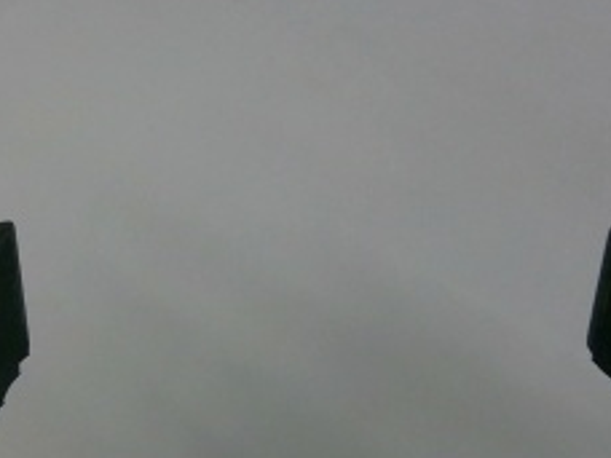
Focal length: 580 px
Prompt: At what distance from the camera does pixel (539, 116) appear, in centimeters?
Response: 24.9 cm

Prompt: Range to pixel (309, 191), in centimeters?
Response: 21.8 cm

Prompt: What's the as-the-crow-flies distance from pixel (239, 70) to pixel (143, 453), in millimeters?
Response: 162 mm

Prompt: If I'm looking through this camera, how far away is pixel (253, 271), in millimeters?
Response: 197 mm

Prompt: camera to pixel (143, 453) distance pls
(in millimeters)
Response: 161 mm

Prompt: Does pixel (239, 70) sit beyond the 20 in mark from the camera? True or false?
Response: false

